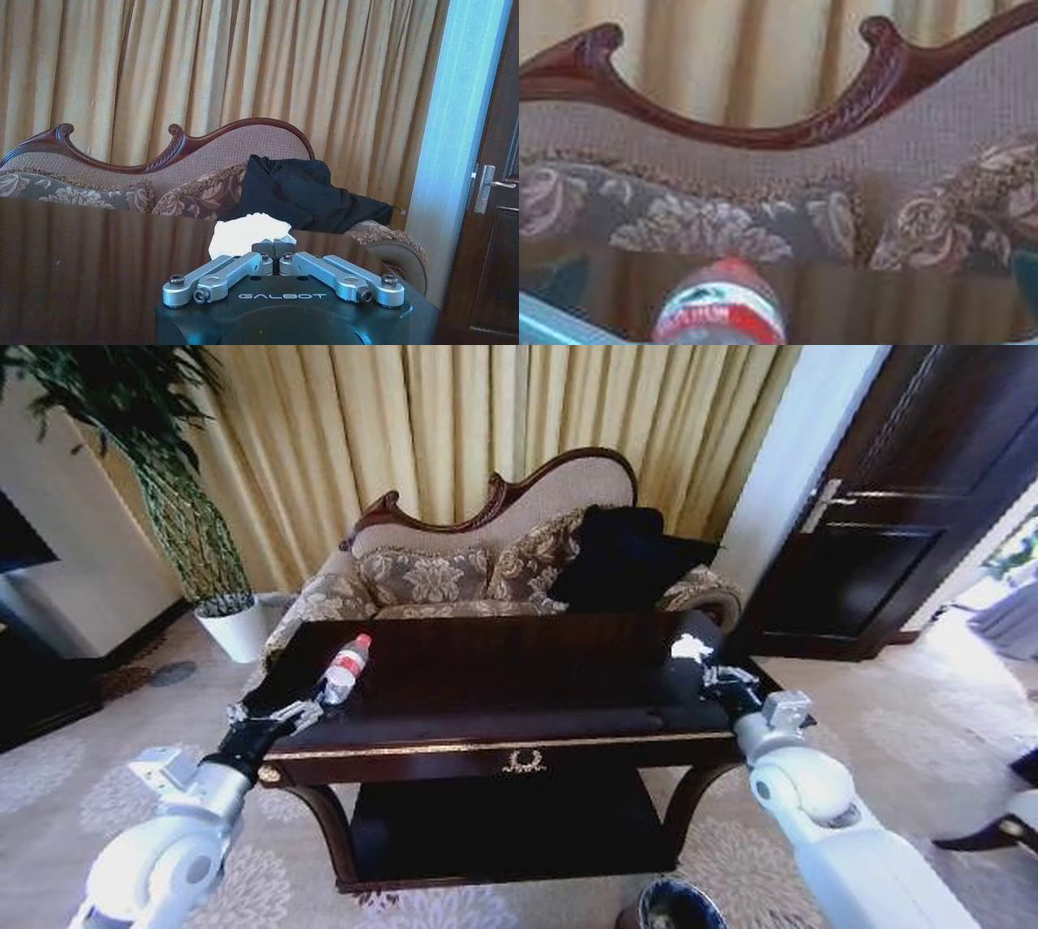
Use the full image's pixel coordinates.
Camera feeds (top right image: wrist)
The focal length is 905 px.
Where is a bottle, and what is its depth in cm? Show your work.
Pixel: (718, 306)
Edge pixels: (664, 302), (779, 302)
Apparent size = 779 - 664 = 115 px
True size: about 5.5 cm
Distance from the camera = focal length * true size / apparent size = 905 * 5.5 / 115 = 43.3 cm
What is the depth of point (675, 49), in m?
2.375
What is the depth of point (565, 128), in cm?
173.3
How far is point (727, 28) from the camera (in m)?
2.359
